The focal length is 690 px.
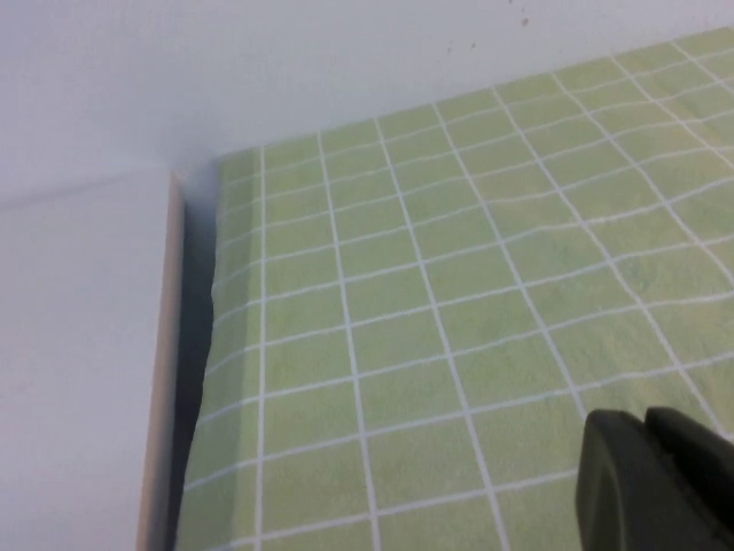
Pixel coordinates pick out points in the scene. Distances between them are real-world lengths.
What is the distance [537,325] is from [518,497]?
102 mm

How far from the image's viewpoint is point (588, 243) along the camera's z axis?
0.400 metres

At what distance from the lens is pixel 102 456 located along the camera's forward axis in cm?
34.6

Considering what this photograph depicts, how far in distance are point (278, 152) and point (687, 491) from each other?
1.688 feet

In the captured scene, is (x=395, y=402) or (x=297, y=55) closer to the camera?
(x=395, y=402)

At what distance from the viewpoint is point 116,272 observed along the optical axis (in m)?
0.476

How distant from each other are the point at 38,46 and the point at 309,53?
19.5 cm

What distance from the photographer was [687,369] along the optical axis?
318mm

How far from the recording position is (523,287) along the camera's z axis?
1.251 feet

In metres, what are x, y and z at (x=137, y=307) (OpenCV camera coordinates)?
(-0.143, 0.014, 0.441)

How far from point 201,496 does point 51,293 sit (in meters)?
0.225

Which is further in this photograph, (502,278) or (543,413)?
(502,278)

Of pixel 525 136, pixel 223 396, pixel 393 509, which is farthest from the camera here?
pixel 525 136

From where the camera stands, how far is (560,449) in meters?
0.299

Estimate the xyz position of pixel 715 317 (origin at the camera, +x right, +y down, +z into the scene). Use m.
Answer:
(0.170, 0.016, 0.338)

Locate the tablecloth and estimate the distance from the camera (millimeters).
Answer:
(403, 346), 366 millimeters

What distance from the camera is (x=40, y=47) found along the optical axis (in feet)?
1.646

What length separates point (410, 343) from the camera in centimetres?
36.6
